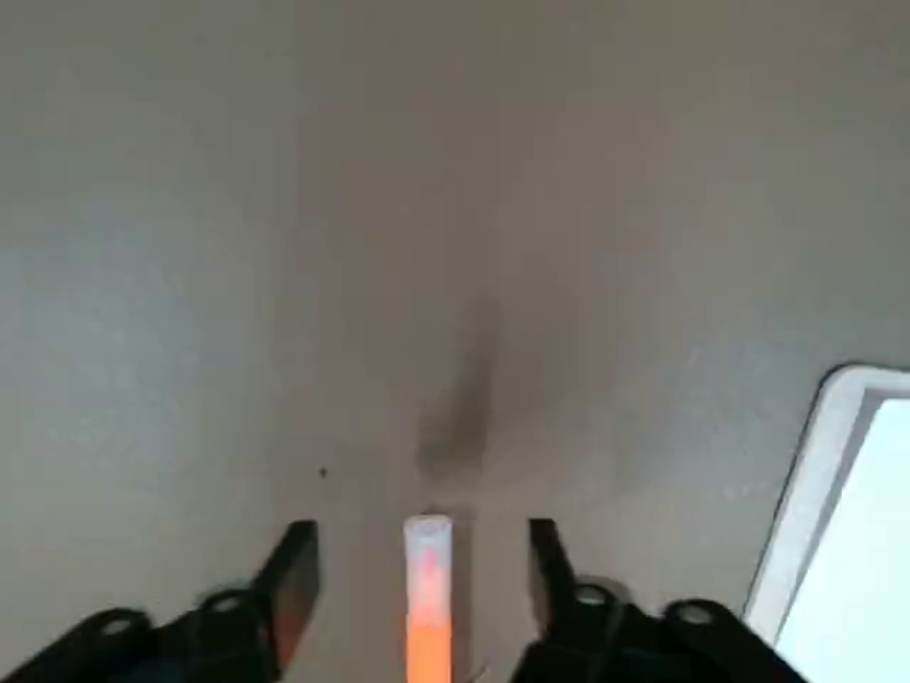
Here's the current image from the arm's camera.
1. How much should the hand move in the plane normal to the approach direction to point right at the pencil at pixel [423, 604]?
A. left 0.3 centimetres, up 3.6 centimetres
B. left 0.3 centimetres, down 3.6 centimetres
B
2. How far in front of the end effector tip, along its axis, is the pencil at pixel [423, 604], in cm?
2.5 centimetres
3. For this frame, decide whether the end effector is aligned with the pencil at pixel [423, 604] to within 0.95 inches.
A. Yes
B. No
B
